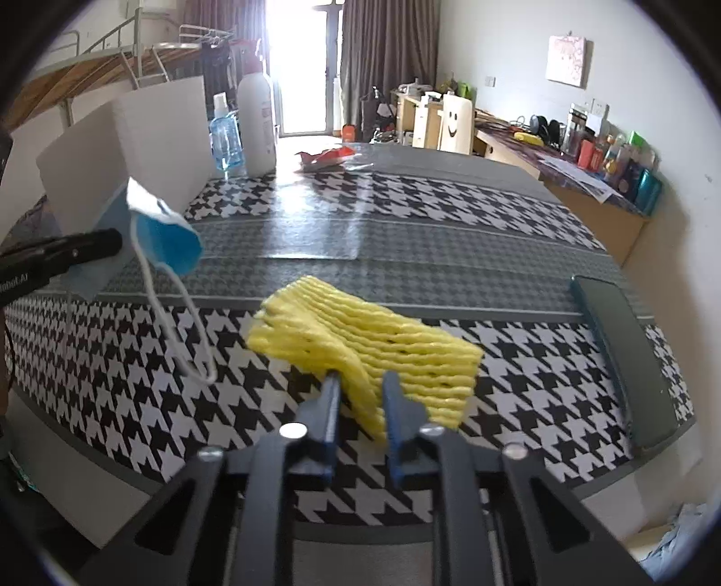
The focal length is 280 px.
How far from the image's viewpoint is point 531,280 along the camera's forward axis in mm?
200

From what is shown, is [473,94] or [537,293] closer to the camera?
[537,293]

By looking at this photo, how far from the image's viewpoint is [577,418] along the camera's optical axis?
11.8 cm

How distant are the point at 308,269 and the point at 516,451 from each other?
171 mm

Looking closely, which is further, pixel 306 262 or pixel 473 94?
pixel 473 94

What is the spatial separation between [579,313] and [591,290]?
2.8 cm

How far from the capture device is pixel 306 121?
10.229 feet

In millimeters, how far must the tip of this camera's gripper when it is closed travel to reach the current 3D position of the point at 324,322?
35

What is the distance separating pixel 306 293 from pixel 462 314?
0.100 metres

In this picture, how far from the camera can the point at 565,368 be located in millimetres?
143

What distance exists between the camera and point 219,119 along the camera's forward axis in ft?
0.994

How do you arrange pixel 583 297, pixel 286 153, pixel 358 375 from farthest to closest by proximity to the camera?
pixel 286 153 > pixel 583 297 > pixel 358 375

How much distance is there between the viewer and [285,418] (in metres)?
0.122

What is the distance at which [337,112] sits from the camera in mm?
3007

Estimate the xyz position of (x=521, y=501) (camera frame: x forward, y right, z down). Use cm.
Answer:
(4.6, 3.9, 4.7)

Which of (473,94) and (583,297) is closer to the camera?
(583,297)

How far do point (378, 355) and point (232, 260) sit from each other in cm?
14.7

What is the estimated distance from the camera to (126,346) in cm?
14.0

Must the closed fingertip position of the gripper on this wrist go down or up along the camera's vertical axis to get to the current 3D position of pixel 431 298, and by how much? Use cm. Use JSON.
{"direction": "up", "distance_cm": 4.2}

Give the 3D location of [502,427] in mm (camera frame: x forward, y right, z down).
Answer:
(120, 73, 62)

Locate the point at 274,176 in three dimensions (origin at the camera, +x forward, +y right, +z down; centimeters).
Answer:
(32.2, -11.4, -17.1)

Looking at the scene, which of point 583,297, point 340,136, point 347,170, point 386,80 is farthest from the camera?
point 340,136

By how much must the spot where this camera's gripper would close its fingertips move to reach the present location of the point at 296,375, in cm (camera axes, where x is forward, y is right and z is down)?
(1.0, -3.5, -0.1)

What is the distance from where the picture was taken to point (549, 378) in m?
0.138

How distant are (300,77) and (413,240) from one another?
12.833 feet

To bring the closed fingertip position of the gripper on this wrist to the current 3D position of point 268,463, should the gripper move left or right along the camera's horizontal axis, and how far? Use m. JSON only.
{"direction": "left", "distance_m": 0.025}

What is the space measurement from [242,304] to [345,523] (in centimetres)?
14.2
